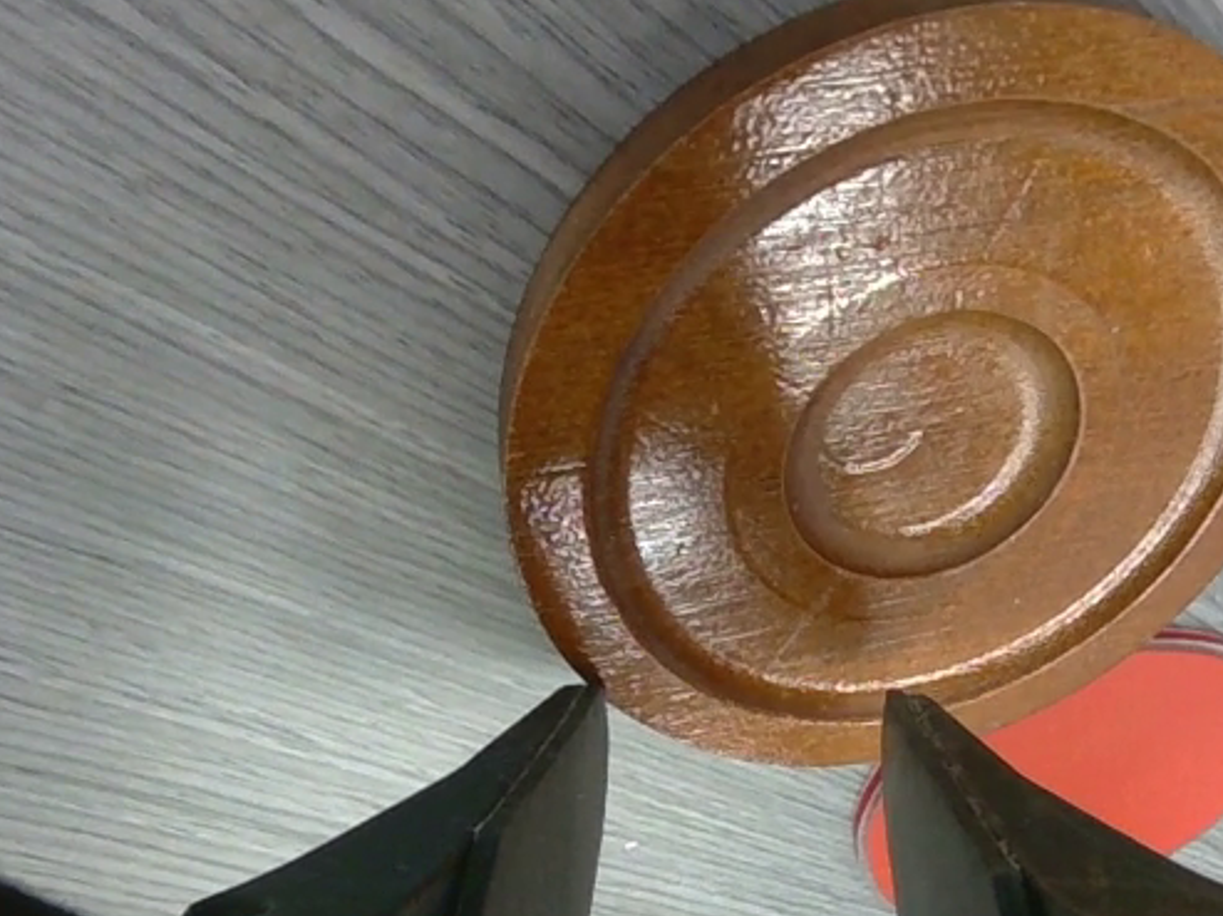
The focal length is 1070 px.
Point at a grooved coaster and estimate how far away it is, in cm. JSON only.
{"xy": [916, 371], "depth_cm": 12.7}
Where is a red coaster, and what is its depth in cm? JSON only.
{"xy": [1149, 748], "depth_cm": 20.3}
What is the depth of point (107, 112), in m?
0.099
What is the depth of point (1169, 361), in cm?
13.3
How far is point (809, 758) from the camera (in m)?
0.164
